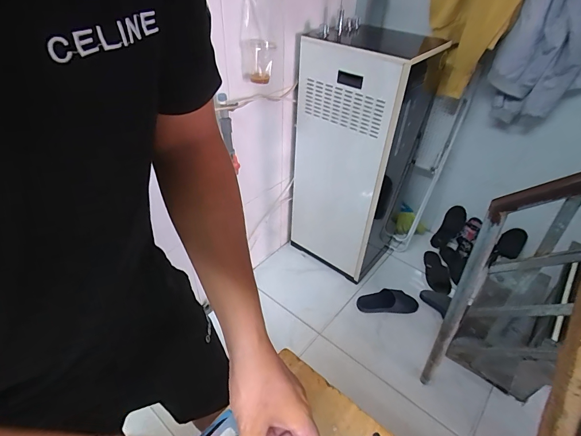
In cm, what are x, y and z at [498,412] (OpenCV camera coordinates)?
(67.5, 63.2, 111.9)

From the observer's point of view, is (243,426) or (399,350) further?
(399,350)

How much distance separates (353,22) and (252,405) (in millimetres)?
1221

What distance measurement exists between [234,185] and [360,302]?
47.32 inches

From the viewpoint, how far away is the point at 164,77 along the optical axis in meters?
0.37

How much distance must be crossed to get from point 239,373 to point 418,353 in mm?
1172

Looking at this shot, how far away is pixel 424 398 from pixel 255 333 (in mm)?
1123

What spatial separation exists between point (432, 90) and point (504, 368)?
0.96m

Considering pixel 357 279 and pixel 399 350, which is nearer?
pixel 399 350

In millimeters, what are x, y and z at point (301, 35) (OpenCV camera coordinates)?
(34, -584, 1101)

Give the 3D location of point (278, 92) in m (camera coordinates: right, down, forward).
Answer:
(-0.040, -0.427, 1.174)

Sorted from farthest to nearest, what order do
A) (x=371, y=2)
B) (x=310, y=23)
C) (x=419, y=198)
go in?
(x=419, y=198), (x=371, y=2), (x=310, y=23)

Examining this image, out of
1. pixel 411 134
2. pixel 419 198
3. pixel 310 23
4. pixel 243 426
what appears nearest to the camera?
pixel 243 426

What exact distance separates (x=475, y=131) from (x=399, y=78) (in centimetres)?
58.5

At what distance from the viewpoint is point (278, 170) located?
1416 mm

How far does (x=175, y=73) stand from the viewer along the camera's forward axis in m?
0.36

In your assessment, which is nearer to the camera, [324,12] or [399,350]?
[324,12]

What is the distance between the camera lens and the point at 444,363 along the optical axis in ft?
4.17

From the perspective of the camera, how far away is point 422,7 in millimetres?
1191

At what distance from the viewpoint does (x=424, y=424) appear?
45.05 inches

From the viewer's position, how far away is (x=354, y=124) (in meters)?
1.16

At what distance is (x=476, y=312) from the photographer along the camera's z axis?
1039 millimetres

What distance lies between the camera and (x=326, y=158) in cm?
132.4
